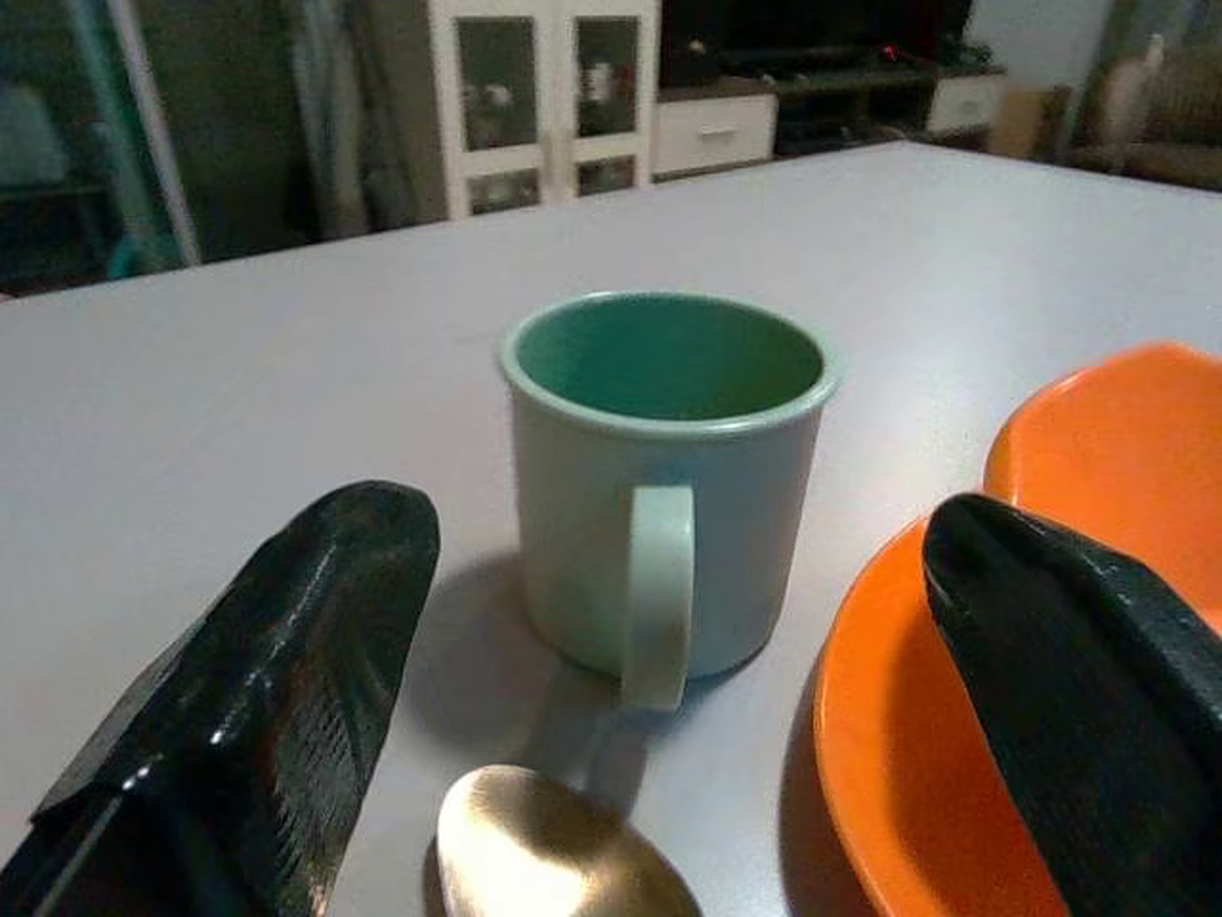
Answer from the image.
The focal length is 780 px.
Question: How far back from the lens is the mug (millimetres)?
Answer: 151 millimetres

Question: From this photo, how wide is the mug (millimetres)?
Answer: 69 millimetres

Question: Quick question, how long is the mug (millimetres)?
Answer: 103 millimetres

